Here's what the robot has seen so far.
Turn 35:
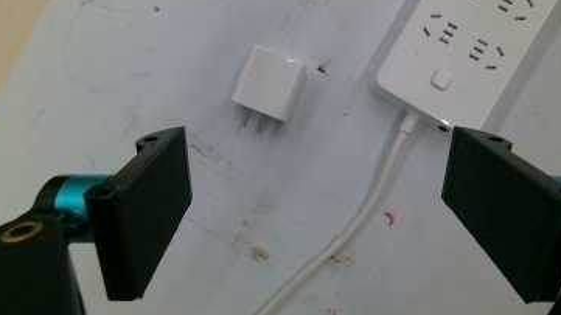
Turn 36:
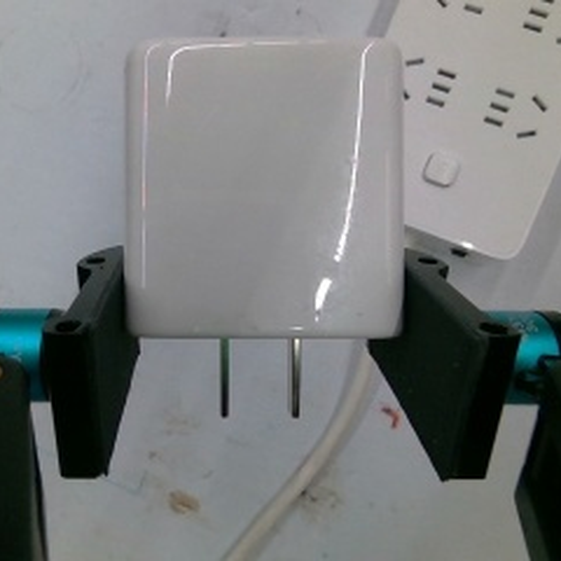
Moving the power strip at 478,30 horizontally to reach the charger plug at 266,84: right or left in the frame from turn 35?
Left.
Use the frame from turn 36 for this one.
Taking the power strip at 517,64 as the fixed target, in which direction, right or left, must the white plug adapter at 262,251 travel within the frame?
Right.
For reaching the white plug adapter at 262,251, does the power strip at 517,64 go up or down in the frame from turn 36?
Down.
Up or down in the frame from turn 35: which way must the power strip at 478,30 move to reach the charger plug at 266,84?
Down.
